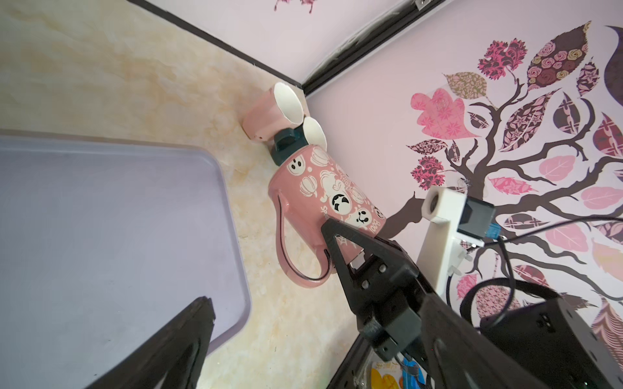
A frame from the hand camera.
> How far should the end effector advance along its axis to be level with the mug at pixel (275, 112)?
35.0 cm
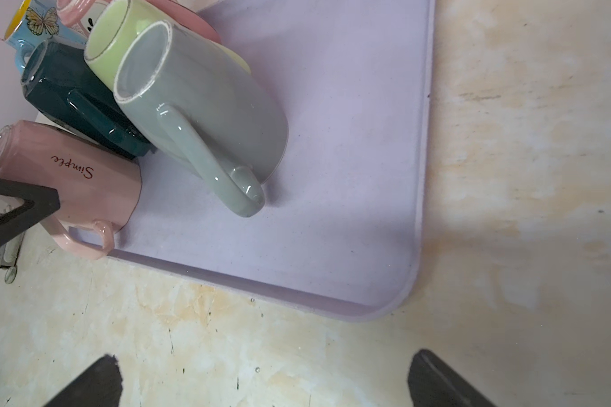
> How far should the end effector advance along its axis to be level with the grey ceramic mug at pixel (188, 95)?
11.2 cm
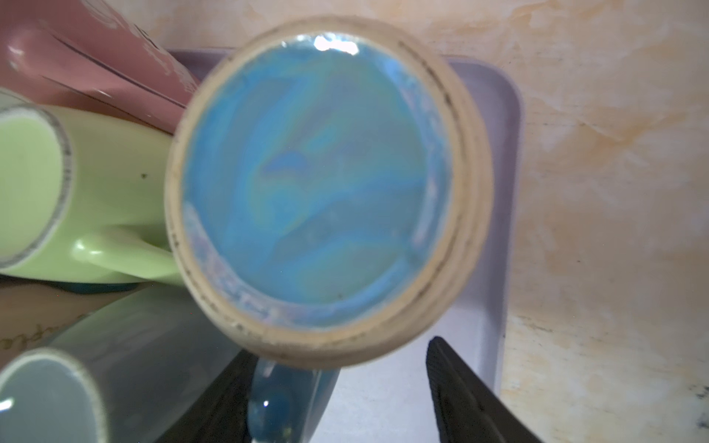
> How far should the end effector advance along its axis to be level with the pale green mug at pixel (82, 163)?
2.1 cm
